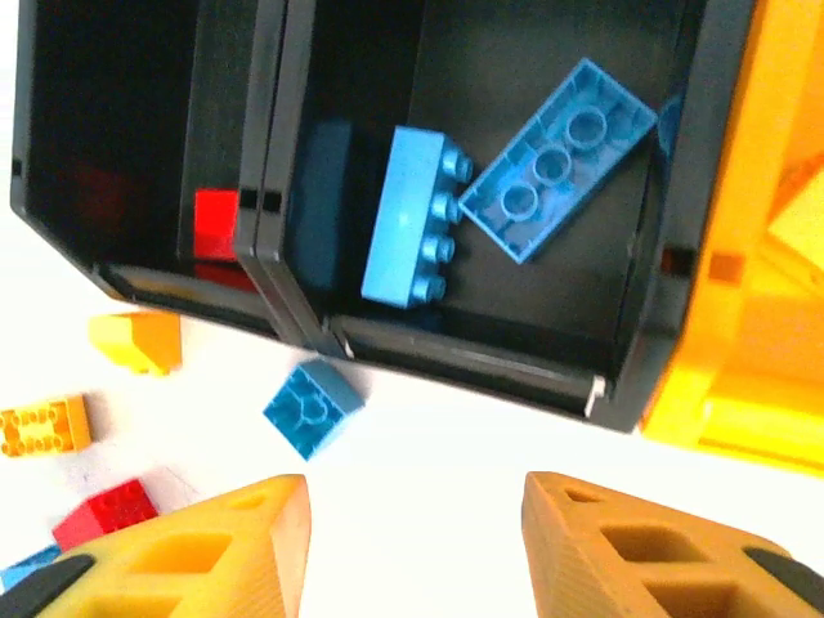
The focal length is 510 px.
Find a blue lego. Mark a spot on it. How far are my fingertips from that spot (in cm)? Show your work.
Where the fingertips would meet: pixel (414, 501), depth ≈ 9.3 cm
Blue lego: pixel (590, 122), depth ≈ 17.2 cm
Forward = object depth - fingertip depth = 17.2 - 9.3 = 7.9 cm
Right of the fingertips ≈ 6.1 cm
Down from the fingertips ≈ -9.9 cm
Straight-line distance = sqrt(forward^2 + right^2 + down^2) = sqrt(7.9^2 + 6.1^2 + (-9.9)^2) = 14.1 cm
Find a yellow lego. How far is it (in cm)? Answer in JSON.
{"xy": [142, 341], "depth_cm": 25.2}
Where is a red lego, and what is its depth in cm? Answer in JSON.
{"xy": [121, 507], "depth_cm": 27.7}
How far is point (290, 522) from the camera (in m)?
0.079
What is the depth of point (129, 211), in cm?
23.8
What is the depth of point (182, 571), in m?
0.072
